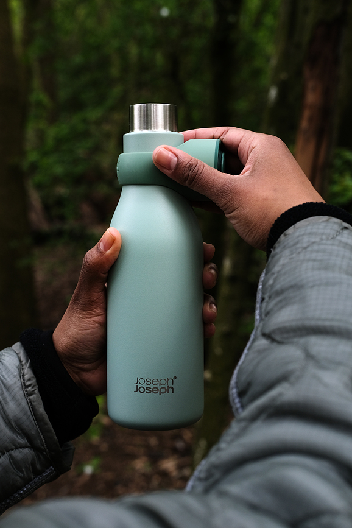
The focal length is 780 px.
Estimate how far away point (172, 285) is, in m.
0.537
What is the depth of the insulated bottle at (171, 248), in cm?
57.3
